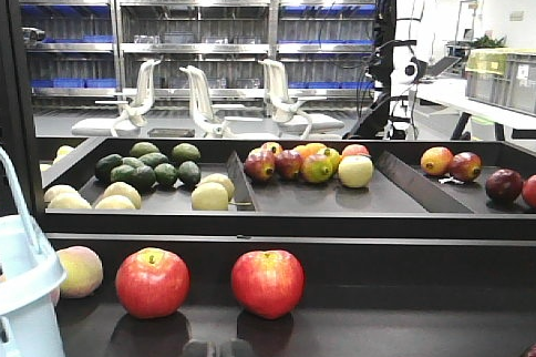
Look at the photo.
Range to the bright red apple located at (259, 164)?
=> Around 4.4 ft.
